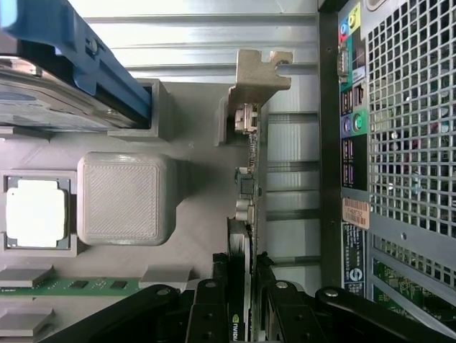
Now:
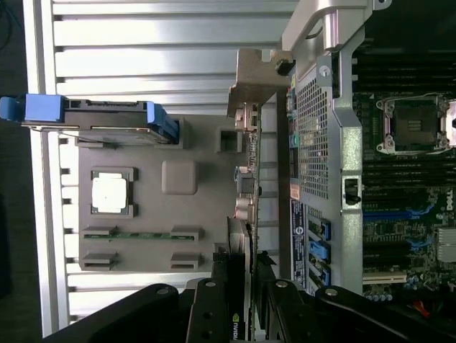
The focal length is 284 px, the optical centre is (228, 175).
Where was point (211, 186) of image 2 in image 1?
[209, 201]
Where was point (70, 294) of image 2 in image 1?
out of view
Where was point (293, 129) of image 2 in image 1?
[352, 104]
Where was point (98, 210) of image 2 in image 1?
[18, 242]
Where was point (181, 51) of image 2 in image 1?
out of view
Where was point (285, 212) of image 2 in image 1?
[331, 244]
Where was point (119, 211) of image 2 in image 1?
[53, 244]
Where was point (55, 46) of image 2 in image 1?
out of view
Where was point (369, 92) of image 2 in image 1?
out of view
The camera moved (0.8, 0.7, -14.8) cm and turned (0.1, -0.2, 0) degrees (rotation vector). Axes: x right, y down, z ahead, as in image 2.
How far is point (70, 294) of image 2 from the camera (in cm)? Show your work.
Same point in image 1: out of view, so can't triangulate
Estimated depth ≈ 38.1 cm
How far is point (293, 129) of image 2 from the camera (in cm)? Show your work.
Same point in image 1: (352, 104)
Lens distortion: small
With the camera's turn undone = (352, 104) rotated by (-0.1, 0.2, 0) degrees = (353, 104)
Parallax in x = 353 − 293 = 60 px
Pixels from centre = 353 − 228 = 125 px
Depth = (focal length × move right − pixels from centre × move ahead) ÷ parallax = (284 × 0.8 − 125 × (-14.8)) ÷ 60 = (227.2 − (-1850)) ÷ 60 = 2077.2 ÷ 60 = 34.6 cm
